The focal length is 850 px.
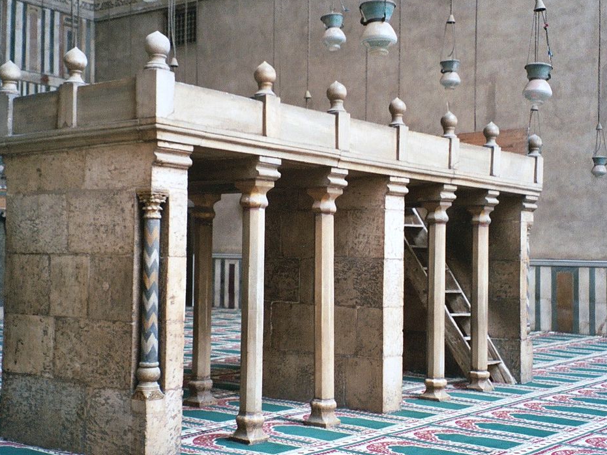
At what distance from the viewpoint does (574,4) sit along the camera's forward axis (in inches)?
557

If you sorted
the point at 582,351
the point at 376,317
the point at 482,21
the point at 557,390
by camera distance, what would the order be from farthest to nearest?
the point at 482,21 → the point at 582,351 → the point at 557,390 → the point at 376,317

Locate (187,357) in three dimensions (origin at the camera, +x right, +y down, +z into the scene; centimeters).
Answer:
(-152, 171, 1121)

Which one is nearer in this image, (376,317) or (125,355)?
(125,355)

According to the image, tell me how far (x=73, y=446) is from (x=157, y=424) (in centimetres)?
74

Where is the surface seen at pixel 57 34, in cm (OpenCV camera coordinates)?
(-571, -447, 1997)

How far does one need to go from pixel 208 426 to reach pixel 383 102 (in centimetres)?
1056

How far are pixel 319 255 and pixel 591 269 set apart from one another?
8.45 m

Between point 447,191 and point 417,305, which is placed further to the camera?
point 417,305

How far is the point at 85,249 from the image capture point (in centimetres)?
565

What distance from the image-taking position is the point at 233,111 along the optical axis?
227 inches

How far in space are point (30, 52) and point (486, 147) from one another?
1382 centimetres

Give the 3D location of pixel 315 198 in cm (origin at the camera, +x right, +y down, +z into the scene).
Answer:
(9, -23, 679)

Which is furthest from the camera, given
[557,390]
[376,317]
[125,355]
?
[557,390]

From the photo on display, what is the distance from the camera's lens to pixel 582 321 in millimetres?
14114

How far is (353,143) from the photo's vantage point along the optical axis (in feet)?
22.7

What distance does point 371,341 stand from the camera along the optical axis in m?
7.35

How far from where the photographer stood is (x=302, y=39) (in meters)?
17.2

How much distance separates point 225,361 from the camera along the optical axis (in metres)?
10.6

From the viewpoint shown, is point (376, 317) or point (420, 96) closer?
point (376, 317)

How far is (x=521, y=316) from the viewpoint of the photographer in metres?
9.16

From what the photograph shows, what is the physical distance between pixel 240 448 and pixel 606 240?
9.66 meters

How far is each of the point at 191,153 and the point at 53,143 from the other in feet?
3.13
